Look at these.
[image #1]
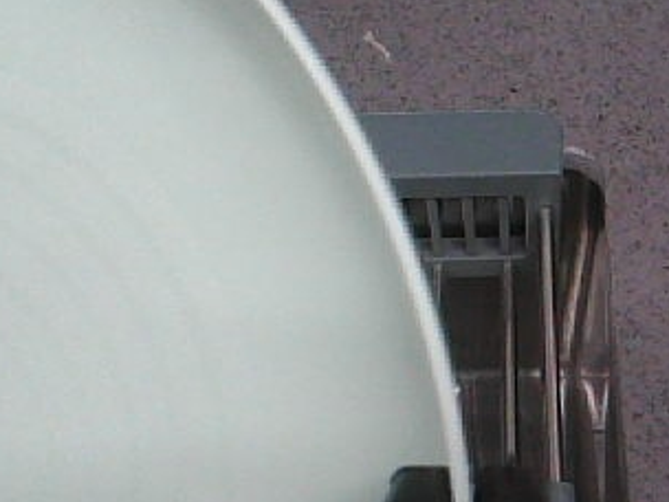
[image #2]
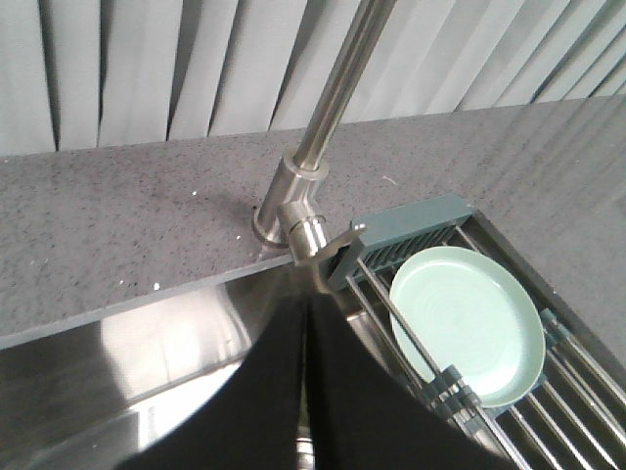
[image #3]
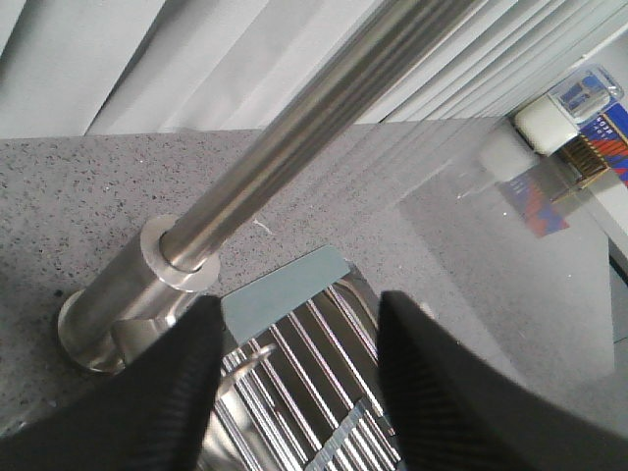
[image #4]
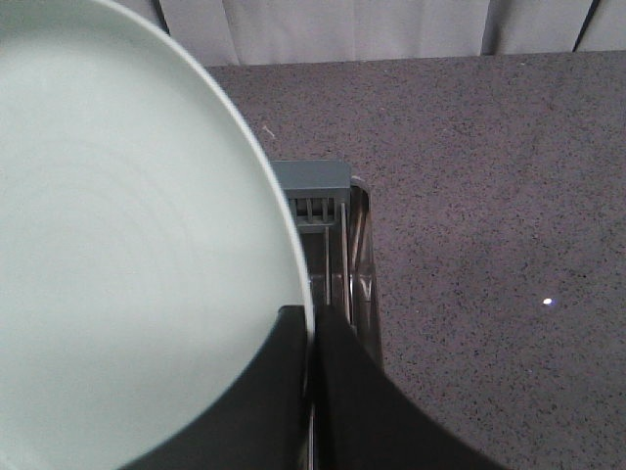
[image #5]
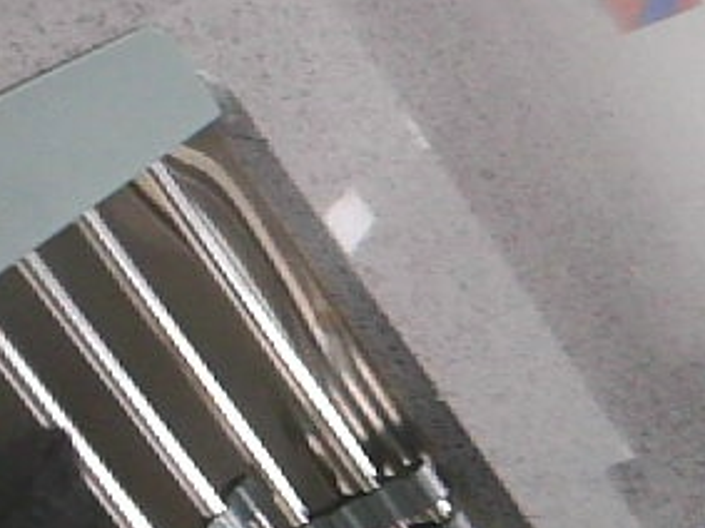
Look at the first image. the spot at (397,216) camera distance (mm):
120
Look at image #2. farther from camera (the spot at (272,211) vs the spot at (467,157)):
spot at (467,157)
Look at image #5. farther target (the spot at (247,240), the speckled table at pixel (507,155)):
speckled table at pixel (507,155)
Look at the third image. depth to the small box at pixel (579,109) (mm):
1678
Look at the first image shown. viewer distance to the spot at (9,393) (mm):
146
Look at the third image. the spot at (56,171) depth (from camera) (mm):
333
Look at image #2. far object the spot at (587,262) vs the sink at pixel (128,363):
spot at (587,262)
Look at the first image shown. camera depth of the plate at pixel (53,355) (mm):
144
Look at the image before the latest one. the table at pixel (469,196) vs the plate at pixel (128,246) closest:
plate
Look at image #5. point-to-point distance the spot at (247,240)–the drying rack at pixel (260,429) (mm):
67
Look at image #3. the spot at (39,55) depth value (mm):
272
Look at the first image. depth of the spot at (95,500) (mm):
142
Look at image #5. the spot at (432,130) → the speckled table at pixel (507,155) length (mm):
72
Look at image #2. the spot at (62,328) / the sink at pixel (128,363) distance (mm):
110
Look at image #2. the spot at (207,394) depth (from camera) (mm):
561
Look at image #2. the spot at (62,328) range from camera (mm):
364
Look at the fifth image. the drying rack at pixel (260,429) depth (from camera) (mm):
425
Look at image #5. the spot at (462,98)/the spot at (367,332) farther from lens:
spot at (462,98)
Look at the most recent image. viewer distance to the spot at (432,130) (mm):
588
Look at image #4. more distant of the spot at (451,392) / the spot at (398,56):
spot at (398,56)
